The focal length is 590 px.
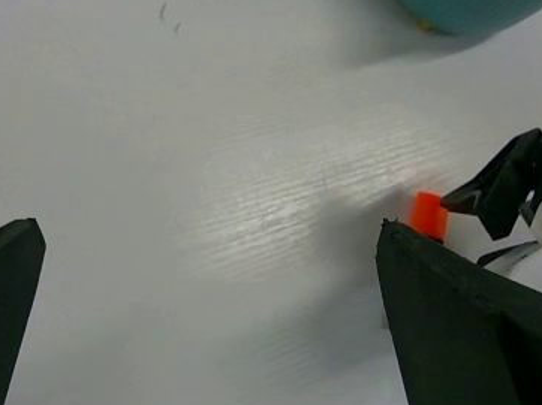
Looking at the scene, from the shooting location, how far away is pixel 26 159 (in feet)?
1.276

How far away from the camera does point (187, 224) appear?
1.344 ft

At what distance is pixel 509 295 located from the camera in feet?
0.325

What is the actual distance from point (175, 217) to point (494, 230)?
8.05 inches

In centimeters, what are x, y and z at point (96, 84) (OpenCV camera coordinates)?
(-12.5, -8.5, 40.8)

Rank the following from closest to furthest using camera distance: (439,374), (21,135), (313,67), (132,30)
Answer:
(439,374) < (21,135) < (132,30) < (313,67)

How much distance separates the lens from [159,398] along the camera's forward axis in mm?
389

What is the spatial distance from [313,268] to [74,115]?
20.2 cm

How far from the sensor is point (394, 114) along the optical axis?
462 mm

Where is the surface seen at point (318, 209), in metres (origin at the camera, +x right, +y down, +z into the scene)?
(0.034, 0.005, 0.435)

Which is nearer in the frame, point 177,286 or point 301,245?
point 177,286

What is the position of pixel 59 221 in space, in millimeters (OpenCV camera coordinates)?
(-143, 13, 389)

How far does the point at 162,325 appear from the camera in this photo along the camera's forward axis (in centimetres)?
39.6

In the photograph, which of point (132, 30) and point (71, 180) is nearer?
point (71, 180)

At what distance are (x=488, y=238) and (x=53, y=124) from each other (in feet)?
1.102

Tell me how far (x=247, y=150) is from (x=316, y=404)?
183 mm

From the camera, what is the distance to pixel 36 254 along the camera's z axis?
5.86 inches

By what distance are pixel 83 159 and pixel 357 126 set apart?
205 millimetres

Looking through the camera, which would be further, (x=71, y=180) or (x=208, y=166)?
(x=208, y=166)

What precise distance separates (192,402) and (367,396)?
12.3 centimetres

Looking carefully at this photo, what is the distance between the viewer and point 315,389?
41.5 centimetres

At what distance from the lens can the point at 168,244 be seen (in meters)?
0.404

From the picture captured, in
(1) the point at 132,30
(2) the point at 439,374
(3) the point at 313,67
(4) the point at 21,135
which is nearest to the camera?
(2) the point at 439,374
